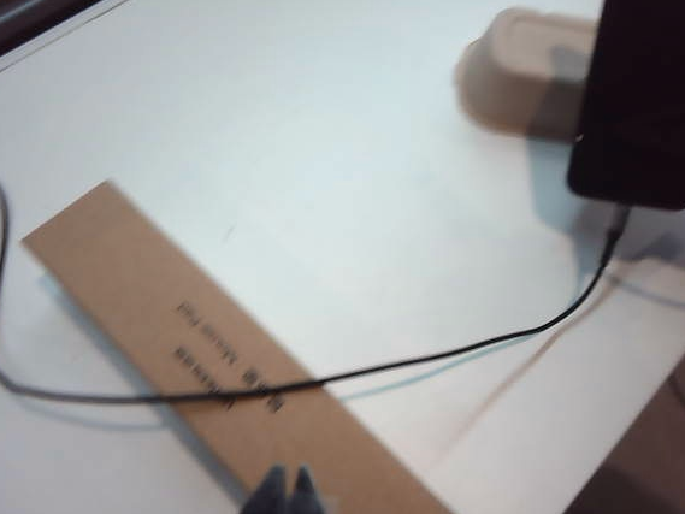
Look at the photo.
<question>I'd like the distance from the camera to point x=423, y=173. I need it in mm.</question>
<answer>445</answer>
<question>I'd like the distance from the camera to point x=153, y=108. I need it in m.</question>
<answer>0.465</answer>
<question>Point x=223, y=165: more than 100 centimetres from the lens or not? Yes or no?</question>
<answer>No</answer>
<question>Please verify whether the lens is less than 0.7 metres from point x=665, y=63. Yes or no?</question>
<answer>Yes</answer>
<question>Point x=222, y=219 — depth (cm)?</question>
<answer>41.9</answer>
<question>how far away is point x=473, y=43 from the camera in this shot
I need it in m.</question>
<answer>0.507</answer>
